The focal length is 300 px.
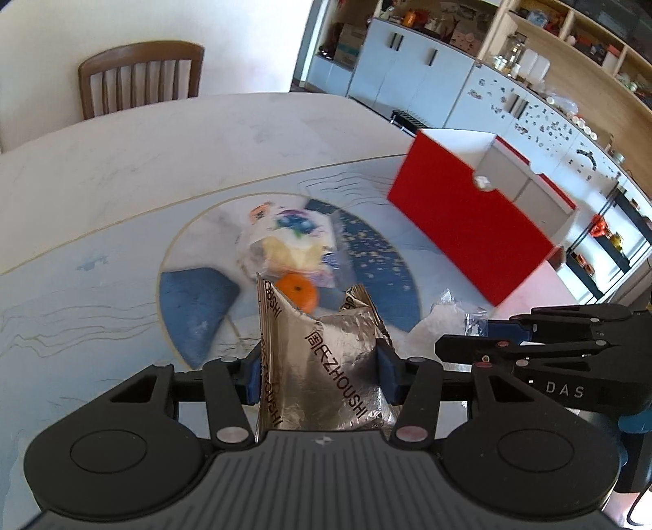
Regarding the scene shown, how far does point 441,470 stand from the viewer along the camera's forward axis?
0.154ft

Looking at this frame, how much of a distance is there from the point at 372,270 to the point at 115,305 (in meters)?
0.24

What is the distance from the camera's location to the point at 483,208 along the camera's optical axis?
29.9 centimetres

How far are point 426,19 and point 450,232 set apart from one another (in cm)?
262.7

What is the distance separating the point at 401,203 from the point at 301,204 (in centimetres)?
13.5

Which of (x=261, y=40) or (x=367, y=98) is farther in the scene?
(x=367, y=98)

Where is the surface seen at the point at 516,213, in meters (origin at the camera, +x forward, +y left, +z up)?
(0.267, -0.202, 0.061)

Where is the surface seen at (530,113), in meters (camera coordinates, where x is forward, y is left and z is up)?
(1.388, -1.302, 0.994)

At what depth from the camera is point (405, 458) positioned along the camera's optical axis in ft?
0.17

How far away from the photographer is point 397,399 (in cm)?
9.9

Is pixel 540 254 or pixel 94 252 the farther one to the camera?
pixel 540 254

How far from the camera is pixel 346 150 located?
467 millimetres

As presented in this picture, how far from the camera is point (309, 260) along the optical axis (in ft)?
0.82

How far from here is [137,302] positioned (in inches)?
8.65

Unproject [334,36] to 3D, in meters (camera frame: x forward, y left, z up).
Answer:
(2.321, -0.117, 2.288)

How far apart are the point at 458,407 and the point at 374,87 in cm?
264.0

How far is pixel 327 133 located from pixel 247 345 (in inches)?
15.95

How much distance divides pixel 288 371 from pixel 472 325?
0.465 ft

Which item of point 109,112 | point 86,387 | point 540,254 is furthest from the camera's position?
point 109,112

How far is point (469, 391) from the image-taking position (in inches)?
3.37

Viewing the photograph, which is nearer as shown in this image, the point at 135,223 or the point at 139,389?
the point at 139,389

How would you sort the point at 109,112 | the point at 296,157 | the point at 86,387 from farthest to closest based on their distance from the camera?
the point at 109,112, the point at 296,157, the point at 86,387

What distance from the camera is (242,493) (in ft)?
0.14
